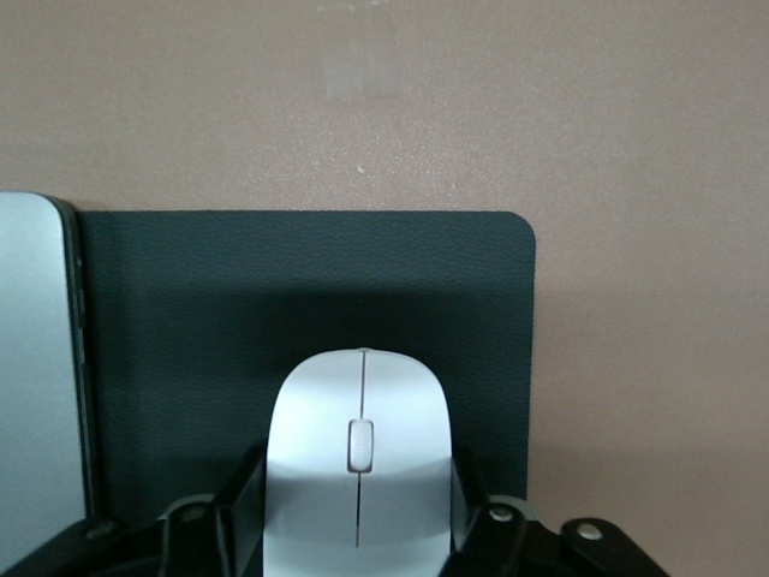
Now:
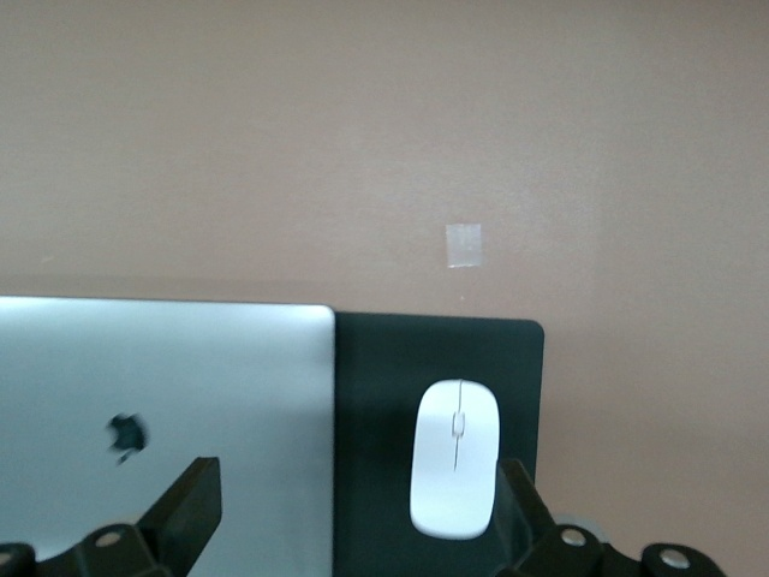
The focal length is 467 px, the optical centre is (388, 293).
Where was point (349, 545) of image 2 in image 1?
out of view
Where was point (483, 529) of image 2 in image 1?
out of view
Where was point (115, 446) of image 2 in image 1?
out of view
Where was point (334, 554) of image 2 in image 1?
out of view
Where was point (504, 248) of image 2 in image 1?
[446, 55]
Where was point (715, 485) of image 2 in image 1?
out of view
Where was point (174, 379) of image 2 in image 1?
out of view
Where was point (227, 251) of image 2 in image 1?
out of view
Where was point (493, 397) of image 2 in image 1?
[434, 380]
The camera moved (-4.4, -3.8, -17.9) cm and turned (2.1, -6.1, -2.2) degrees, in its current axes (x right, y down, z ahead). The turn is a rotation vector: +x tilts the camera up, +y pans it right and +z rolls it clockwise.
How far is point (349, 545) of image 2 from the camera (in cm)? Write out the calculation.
Same point in image 1: out of view, so can't triangulate
Depth: about 34.7 cm
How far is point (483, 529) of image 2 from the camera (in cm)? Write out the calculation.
Same point in image 1: out of view, so can't triangulate
Depth: about 33.5 cm
